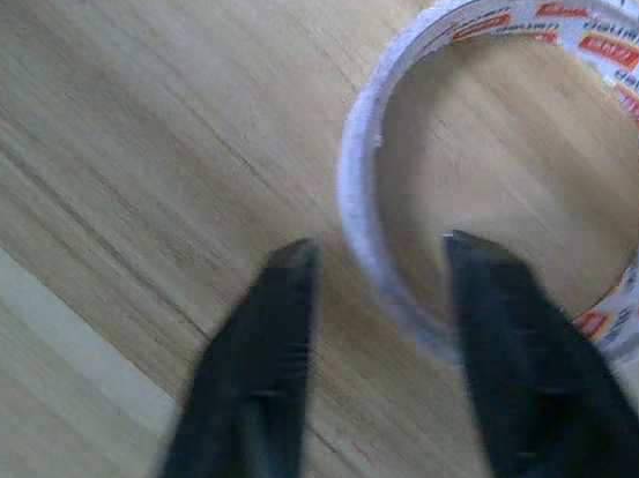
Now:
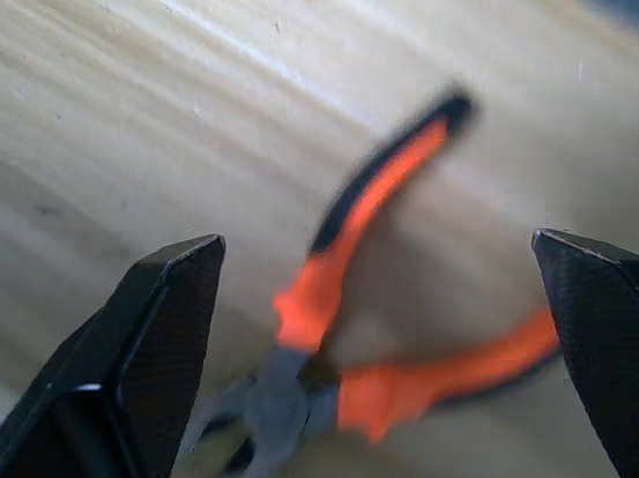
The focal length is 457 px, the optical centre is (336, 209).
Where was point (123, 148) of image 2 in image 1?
out of view
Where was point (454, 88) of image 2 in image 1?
out of view
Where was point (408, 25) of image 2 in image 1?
out of view
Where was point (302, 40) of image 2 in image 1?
out of view
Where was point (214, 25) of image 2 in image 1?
out of view
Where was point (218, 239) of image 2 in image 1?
on the gripper
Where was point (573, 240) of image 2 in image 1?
on the gripper
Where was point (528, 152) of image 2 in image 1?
out of view
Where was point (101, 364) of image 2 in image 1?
on the gripper
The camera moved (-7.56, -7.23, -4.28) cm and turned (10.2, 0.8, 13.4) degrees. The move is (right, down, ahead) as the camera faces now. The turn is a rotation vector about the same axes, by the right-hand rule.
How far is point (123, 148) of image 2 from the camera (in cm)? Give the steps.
Same point in image 1: out of view, so can't triangulate
Estimated depth ≈ 15.6 cm
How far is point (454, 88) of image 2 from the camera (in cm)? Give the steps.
Same point in image 1: out of view, so can't triangulate
Estimated depth ≈ 16.7 cm
